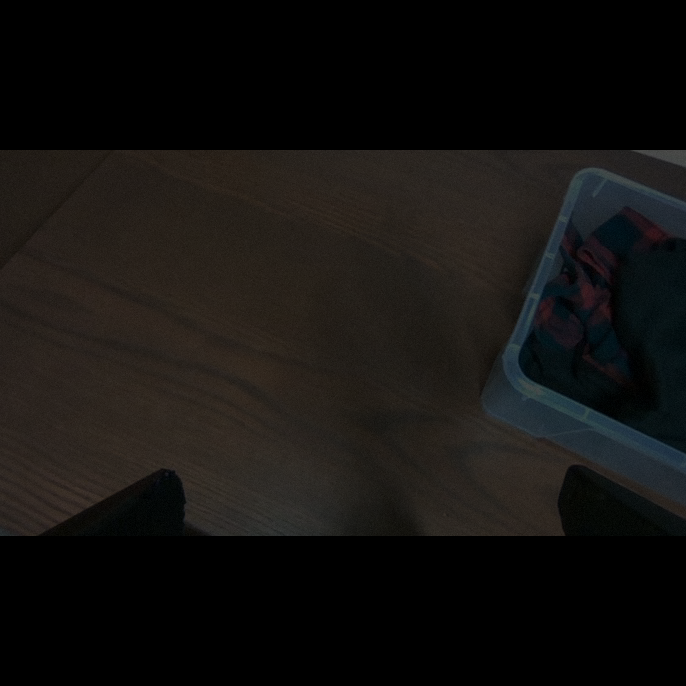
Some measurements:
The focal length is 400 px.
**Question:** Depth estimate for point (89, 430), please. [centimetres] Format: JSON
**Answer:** {"value_cm": 42.7}

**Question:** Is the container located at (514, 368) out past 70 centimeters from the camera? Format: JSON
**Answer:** {"value": false}

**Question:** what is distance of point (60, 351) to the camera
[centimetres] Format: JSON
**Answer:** {"value_cm": 46.4}

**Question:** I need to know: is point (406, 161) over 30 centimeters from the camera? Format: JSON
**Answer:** {"value": true}

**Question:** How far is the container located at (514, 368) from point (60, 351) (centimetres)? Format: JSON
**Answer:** {"value_cm": 48.5}

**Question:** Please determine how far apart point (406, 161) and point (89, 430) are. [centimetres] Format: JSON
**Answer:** {"value_cm": 53.8}

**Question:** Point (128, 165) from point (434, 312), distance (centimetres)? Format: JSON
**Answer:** {"value_cm": 48.2}

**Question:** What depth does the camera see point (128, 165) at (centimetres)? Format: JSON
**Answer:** {"value_cm": 58.2}

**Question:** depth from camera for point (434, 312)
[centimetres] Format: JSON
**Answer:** {"value_cm": 48.5}

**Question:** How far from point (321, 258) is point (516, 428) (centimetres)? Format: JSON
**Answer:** {"value_cm": 31.2}

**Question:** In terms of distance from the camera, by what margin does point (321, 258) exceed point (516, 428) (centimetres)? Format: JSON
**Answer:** {"value_cm": 9.3}

